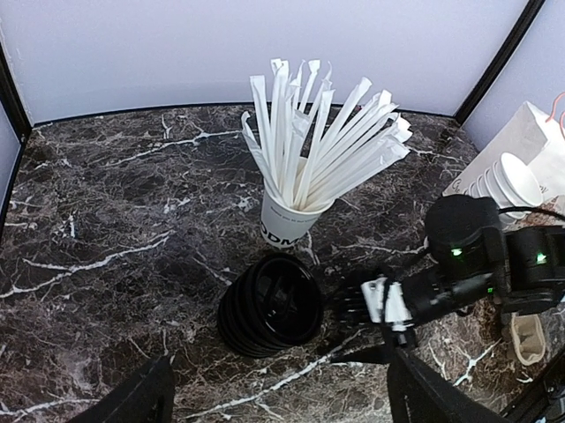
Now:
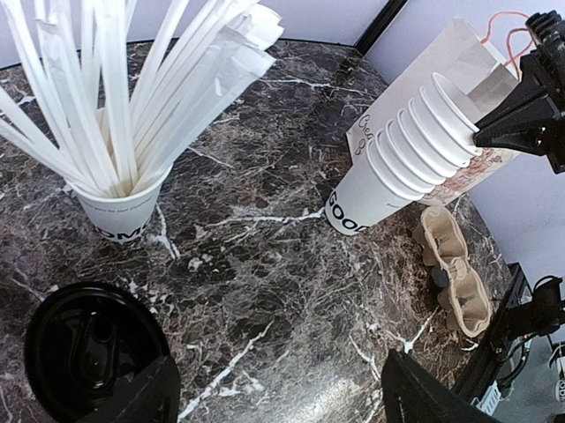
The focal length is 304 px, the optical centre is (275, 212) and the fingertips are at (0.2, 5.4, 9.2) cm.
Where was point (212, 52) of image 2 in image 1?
[380, 143]
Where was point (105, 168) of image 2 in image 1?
[290, 193]
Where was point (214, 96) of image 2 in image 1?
[378, 163]
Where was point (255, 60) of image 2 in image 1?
[401, 150]
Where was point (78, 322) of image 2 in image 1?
[270, 280]
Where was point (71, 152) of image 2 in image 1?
[278, 178]
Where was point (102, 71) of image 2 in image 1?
[313, 133]
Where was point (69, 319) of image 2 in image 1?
[267, 275]
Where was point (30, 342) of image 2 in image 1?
[236, 287]
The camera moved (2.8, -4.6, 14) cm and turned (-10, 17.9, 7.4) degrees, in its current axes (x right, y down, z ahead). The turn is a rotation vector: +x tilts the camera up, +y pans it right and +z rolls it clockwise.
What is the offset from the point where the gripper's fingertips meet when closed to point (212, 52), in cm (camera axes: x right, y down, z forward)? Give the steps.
Same point in image 1: (380, 143)
Lens distortion: too large to triangulate
Depth ≈ 11.1 cm
Right of the camera ≈ -2.6 cm
Down from the camera ≈ -6.6 cm
From the fingertips = (right, down, depth) − fingertips = (-2.6, -6.6, 11.1) − (0.2, 5.4, 9.2) = (-2.8, -12.0, 1.9) cm
Between the fingers? no
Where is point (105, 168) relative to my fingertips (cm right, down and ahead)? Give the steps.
Same point in image 1: (290, 193)
Lens distortion: too large to triangulate
Depth ≈ 19.8 cm
Right of the camera ≈ -12.5 cm
Down from the camera ≈ -3.2 cm
From the fingertips = (right, down, depth) − fingertips = (-12.5, -3.2, 19.8) − (0.2, 5.4, 9.2) = (-12.7, -8.6, 10.6) cm
Between the fingers? no
